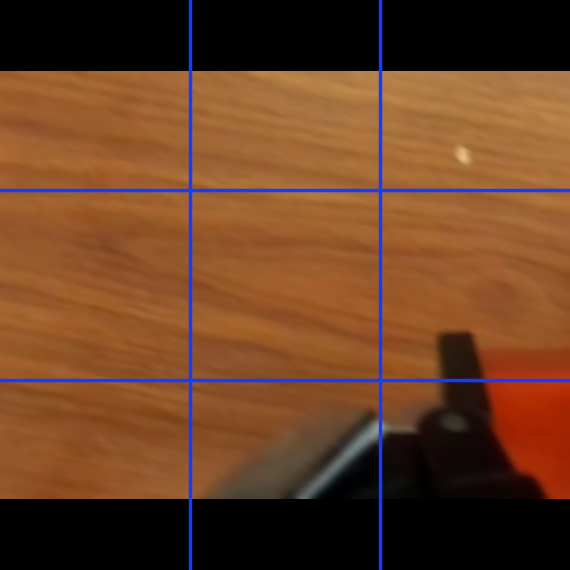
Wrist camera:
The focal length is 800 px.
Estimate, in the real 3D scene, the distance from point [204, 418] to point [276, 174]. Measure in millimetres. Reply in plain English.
The vector from point [204, 418] to point [276, 174] has a length of 94 mm.
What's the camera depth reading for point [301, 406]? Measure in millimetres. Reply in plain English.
The image puts point [301, 406] at a depth of 297 mm.
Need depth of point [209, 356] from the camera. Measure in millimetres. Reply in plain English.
The camera's distance to point [209, 356] comes out to 299 mm.
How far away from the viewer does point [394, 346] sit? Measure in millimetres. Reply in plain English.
The depth of point [394, 346] is 288 mm.
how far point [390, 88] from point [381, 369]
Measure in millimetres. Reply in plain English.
Taking depth into account, point [390, 88] and point [381, 369] are 100 mm apart.
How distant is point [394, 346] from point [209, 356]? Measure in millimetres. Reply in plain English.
The distance separating point [209, 356] and point [394, 346] is roughly 68 mm.
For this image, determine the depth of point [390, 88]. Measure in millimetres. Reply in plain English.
Point [390, 88] is at a depth of 272 mm.
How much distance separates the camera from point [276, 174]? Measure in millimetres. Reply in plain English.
Point [276, 174] lies at roughly 284 mm from the camera.
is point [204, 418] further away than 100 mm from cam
Yes.
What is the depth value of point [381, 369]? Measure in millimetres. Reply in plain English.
The camera is separated from point [381, 369] by 290 mm.
